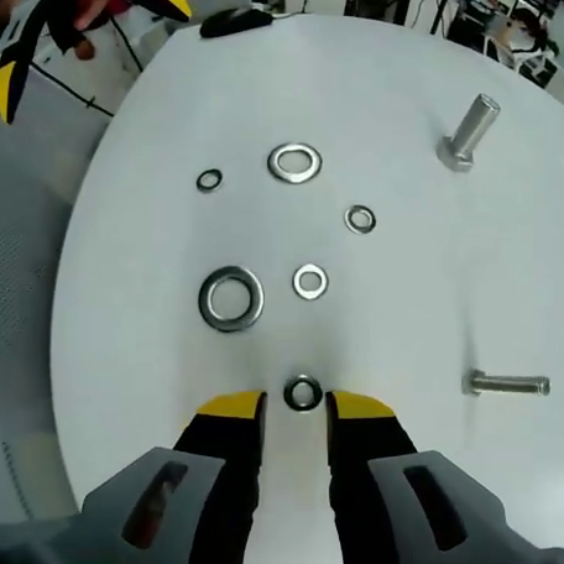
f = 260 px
Query: If I flick the small grey metal bolt near (x=454, y=150) sideways toward whichever left-or-right border of the image is farthest, does it go right or left?
Result: left
Query: With a horizontal ruler's zero at the left edge of the photo, which has the smaller reading, the small washer near (x=308, y=294) or the small grey metal bolt near (x=454, y=150)?
Result: the small washer
Query: After mirroring the image top-to-bottom, which would appear higher, the small grey metal bolt near (x=454, y=150) or the small washer near (x=308, y=294)?
Result: the small washer
